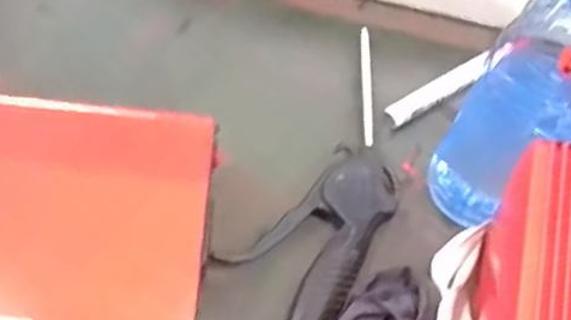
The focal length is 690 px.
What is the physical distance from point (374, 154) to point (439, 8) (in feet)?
0.482

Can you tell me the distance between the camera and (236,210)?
465mm

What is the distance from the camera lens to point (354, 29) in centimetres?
52.6

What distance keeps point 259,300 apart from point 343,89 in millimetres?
163

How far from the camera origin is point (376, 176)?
0.470 metres

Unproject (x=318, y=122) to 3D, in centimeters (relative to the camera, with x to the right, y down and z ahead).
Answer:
(2.3, -2.6, 48.9)

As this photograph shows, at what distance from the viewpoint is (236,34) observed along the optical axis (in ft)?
1.708

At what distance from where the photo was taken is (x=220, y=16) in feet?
1.723

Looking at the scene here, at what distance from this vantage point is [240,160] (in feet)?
1.612

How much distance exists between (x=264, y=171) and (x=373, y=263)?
9.9 cm

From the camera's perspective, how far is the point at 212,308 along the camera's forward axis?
432 millimetres

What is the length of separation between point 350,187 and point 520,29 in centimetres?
13.8

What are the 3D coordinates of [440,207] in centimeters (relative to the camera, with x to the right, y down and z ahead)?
(10.5, 3.3, 47.6)

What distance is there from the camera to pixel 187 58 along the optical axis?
51.3 cm

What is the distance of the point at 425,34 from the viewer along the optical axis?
0.542 meters

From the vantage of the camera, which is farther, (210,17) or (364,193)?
(210,17)

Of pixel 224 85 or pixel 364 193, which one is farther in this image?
pixel 224 85

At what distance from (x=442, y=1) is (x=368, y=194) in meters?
0.188

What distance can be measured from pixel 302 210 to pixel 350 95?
9.7 cm

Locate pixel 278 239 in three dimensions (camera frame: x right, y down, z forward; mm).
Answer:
(-4, 51, 443)
